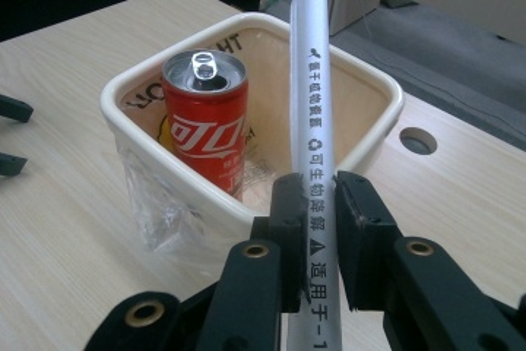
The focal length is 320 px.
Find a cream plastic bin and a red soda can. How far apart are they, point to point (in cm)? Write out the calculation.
Cream plastic bin: pixel (180, 204), depth: about 19.1 cm
Red soda can: pixel (203, 73), depth: about 20.6 cm
Difference across the image: about 8.4 cm
Depth difference = 20.6 - 19.1 = 1.5 cm
Straight-line distance = sqrt(difference across the image^2 + depth difference^2) = sqrt(8.4^2 + 1.5^2) = 8.5 cm
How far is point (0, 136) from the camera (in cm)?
35.2
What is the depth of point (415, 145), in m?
0.422
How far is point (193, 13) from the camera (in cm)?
55.2
